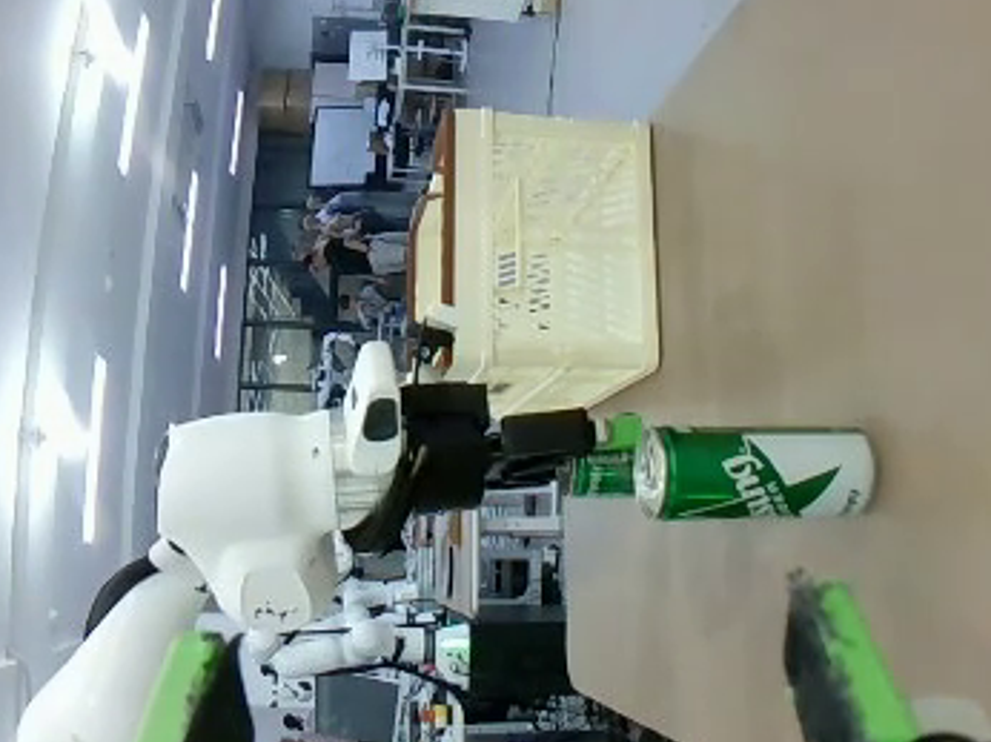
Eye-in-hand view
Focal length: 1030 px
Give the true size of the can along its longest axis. 0.142 metres
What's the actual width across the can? 0.049 metres
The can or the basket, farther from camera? the basket
